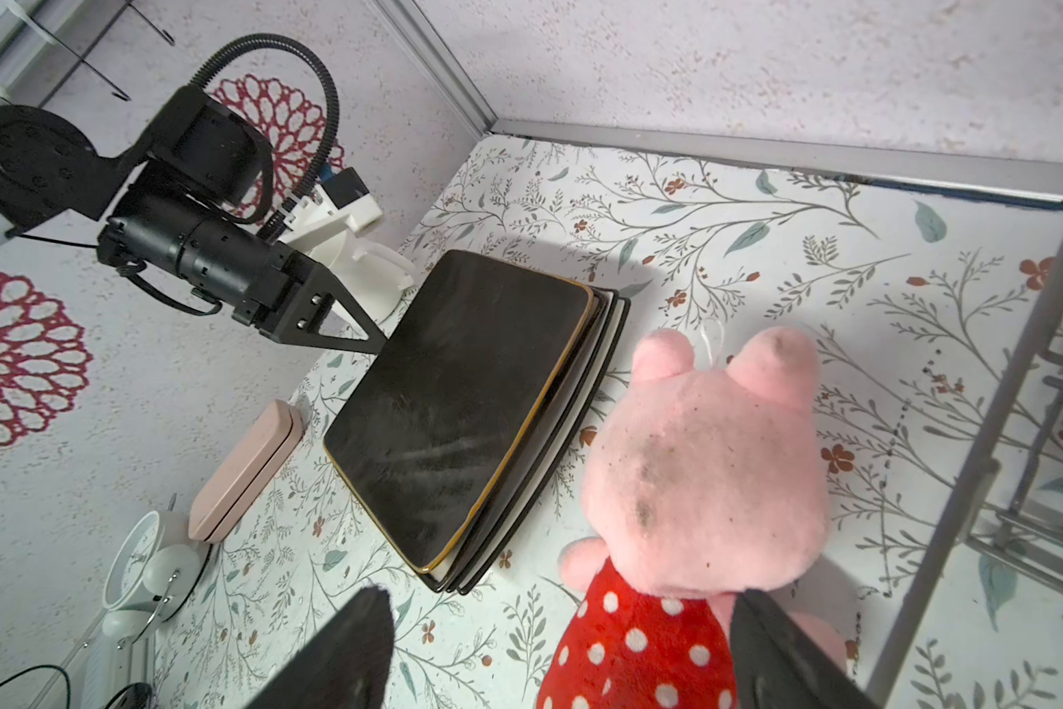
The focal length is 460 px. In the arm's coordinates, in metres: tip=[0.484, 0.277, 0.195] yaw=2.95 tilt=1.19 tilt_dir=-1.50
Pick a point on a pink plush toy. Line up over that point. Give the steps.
Pink plush toy: pixel (706, 486)
Where the gripper would land: (758, 672)
Offset right in the picture ~ 0.012 m (measured parallel to the ground, though from here the point appears left of the landing spot)
Offset up in the picture ~ 0.055 m
Picture right, in the arm's axes = (cos(yaw), sin(yaw)) = (cos(2.95), sin(2.95)) = (-0.982, 0.190)
Picture up, in the arm's axes = (-sin(yaw), cos(yaw)) = (-0.190, -0.982)
Move = offset right * picture right + offset up * picture up = 0.012 * (-0.982, 0.190) + 0.055 * (-0.190, -0.982) = (-0.022, -0.052) m
New position = tip + move = (0.484, 0.277) + (-0.022, -0.052) = (0.462, 0.225) m
Length of the move = sqrt((-0.022)**2 + (-0.052)**2) = 0.056 m
Lined up to begin with (within 0.02 m)? 0.056 >= 0.02, so no
